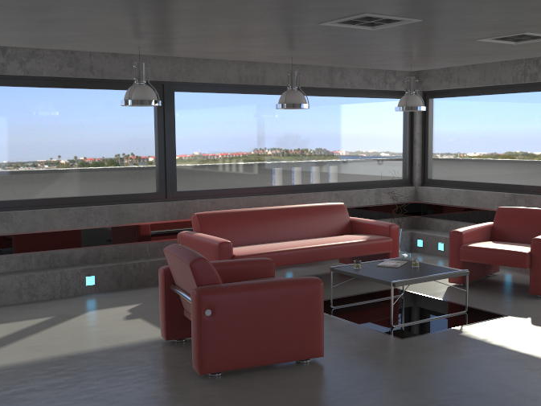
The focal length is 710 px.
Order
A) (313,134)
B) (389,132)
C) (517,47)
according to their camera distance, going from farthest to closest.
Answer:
1. (389,132)
2. (313,134)
3. (517,47)

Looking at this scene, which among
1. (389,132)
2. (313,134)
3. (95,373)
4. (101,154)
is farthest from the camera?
(389,132)

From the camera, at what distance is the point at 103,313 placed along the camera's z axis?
7.24 metres

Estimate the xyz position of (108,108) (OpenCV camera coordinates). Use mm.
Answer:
(-1945, -1127, 8642)

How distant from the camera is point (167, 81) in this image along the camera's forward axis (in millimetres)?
8948

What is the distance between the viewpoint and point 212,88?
930 centimetres

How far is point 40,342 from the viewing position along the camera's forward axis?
20.6 ft

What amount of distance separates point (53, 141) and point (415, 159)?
5.62 m

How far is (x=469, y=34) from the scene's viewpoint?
6.16 m

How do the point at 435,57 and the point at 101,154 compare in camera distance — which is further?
the point at 101,154

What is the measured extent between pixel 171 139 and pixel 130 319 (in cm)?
282

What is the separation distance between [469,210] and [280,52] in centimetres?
435

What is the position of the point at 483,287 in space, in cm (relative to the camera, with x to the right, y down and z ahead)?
(249, 99, 824)

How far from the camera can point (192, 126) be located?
364 inches

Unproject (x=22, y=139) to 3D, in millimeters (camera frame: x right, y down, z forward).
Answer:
(-2792, -713, 8129)

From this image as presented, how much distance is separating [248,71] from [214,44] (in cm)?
268

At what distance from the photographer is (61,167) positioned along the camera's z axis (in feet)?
27.5

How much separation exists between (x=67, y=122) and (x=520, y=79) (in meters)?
5.85

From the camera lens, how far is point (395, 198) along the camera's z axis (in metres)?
10.0

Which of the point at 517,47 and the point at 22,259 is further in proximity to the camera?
the point at 22,259

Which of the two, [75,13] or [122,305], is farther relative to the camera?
[122,305]

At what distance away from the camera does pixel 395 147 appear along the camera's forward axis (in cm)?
1116

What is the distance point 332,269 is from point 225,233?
1676 mm
